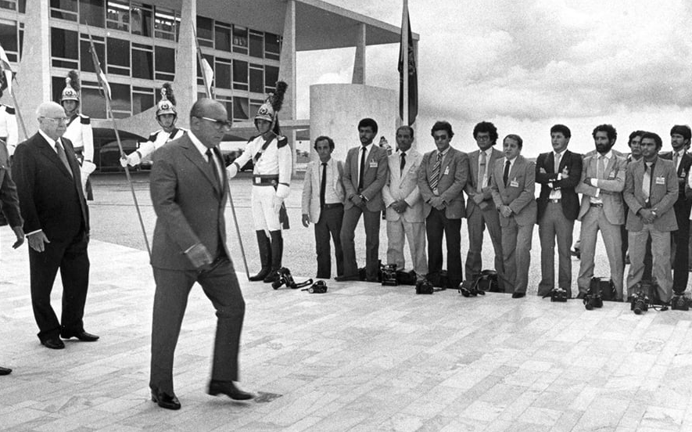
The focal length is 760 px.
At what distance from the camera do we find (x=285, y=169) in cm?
927

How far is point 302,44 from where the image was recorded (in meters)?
46.7

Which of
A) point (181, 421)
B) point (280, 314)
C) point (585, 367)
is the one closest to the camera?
point (181, 421)

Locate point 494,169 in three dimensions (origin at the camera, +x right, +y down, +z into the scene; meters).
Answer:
(1.67, -0.53, 8.67)

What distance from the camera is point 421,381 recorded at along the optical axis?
17.0 feet

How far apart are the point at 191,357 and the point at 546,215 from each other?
14.3 feet

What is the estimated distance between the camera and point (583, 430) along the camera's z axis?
4262 mm

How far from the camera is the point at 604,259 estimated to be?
37.3ft

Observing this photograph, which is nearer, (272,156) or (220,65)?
(272,156)

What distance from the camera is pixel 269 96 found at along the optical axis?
9.76 meters

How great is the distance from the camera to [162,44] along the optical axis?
37759 mm

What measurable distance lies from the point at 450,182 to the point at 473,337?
9.15 ft

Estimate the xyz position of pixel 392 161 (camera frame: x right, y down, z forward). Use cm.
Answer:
(57, -68, 955)

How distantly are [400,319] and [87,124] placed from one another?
618cm

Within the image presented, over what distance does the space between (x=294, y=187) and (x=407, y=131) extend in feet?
56.8

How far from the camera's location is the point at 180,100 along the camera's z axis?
34.0m

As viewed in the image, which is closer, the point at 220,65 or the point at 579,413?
the point at 579,413

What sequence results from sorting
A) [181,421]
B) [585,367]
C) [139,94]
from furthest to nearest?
[139,94] → [585,367] → [181,421]

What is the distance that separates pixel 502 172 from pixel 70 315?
4.82 meters

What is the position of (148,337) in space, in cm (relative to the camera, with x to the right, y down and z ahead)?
(-166, 103, 642)

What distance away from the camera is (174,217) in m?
4.44

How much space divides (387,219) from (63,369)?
498cm

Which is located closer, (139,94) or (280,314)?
(280,314)
